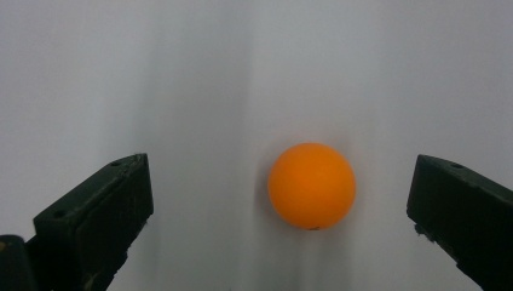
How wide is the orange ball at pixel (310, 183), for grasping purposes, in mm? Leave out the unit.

39

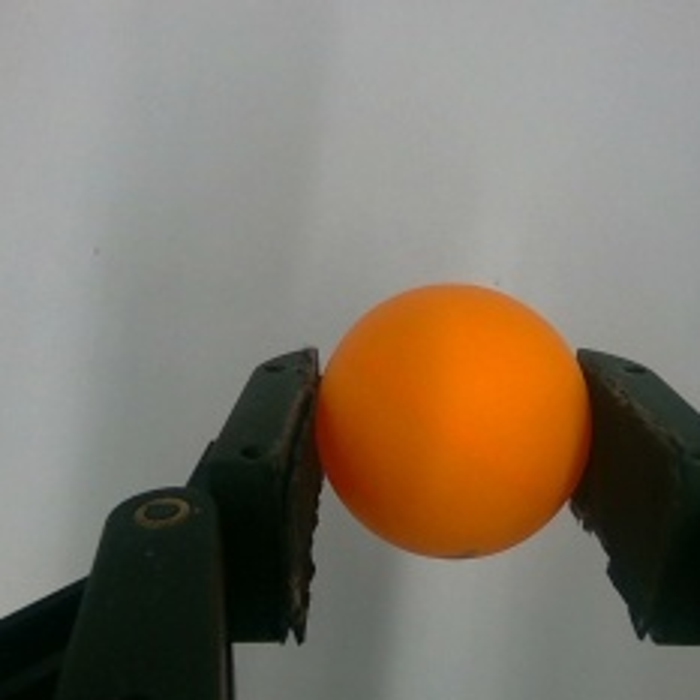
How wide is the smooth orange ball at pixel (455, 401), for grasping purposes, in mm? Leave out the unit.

34

